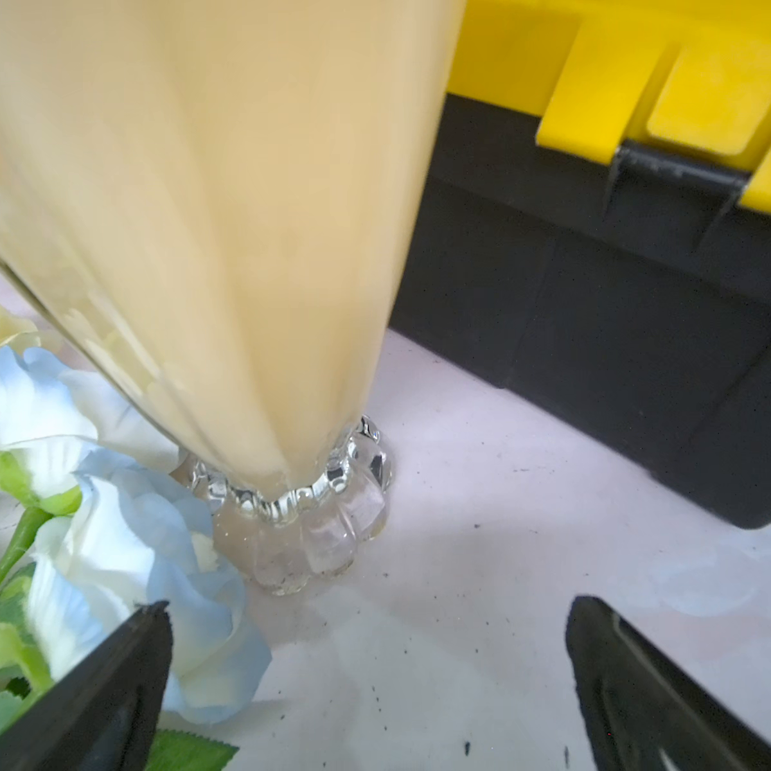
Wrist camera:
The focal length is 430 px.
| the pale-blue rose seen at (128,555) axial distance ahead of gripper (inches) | 0.9 |
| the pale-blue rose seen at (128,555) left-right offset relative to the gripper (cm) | left 6.6 |
